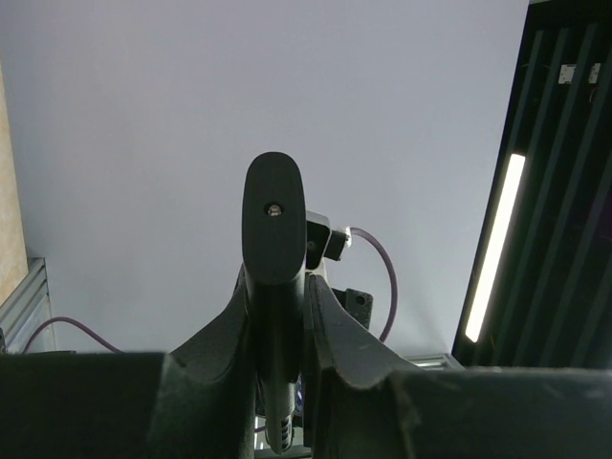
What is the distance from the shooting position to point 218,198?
79.6cm

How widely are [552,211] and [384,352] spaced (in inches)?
96.20

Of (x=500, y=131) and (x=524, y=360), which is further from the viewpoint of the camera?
(x=524, y=360)

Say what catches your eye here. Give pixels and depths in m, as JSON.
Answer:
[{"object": "black remote control", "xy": [272, 215], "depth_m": 0.096}]

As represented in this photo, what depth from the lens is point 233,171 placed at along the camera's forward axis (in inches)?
30.91

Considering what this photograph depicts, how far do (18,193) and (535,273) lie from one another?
2.395m

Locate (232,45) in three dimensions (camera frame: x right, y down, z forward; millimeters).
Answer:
(-128, -320, 710)

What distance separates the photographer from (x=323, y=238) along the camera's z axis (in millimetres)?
334

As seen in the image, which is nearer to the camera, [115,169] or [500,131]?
[115,169]

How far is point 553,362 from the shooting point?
2.107 meters

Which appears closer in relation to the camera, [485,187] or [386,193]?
[386,193]

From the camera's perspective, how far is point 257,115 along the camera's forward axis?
76.1 centimetres

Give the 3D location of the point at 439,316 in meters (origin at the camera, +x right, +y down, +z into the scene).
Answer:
(0.329, 0.215, 1.038)

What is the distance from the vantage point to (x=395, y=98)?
81.6cm

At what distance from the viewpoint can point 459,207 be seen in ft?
3.092

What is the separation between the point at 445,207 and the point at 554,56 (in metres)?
1.711

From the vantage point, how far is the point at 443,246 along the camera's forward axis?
96.7 centimetres

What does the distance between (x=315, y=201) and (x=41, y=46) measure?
544 millimetres
